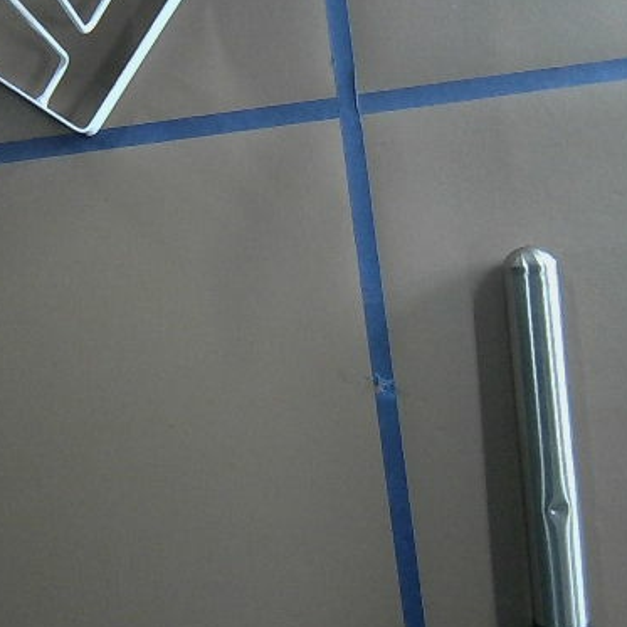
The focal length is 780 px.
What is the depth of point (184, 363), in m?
0.373
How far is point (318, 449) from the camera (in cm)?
37.3
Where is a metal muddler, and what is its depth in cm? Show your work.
Position in the image: (532, 269)
Endpoints: (521, 458), (573, 454)
Apparent size = √((573 − 521)² + (458 − 454)²) = 52 px
True size ≈ 2.3 cm
Depth = focal length × true size ÷ apparent size = 780 × 2.3 ÷ 52 = 34.5 cm
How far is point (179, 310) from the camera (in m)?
0.373
